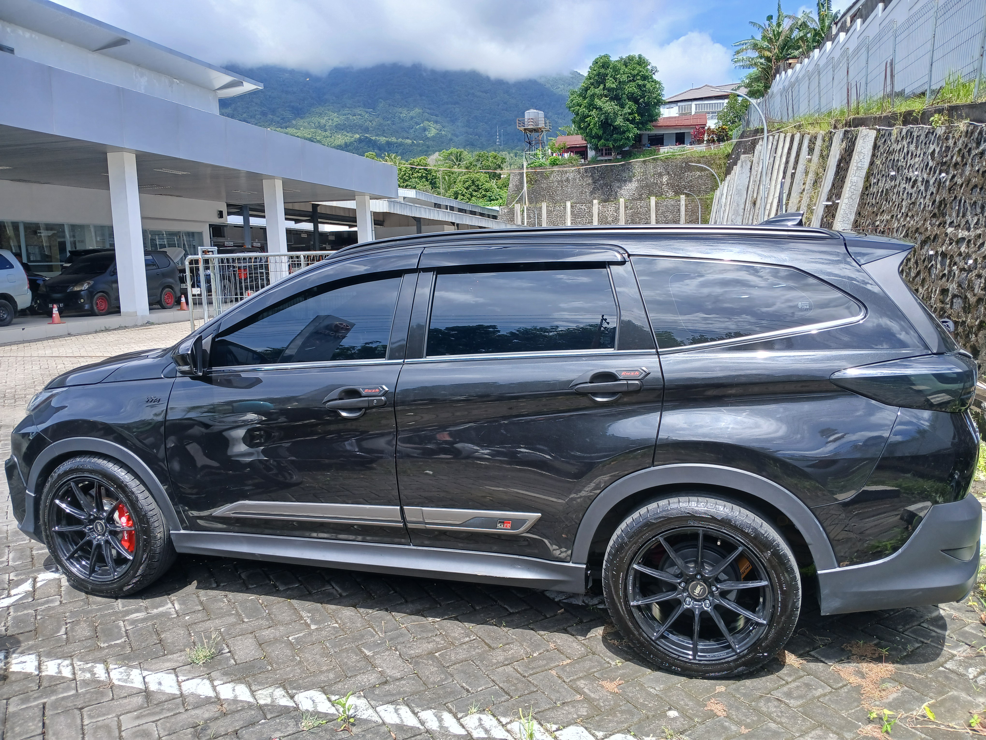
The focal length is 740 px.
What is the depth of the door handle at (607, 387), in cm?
266.1
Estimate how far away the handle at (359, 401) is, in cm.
296.6
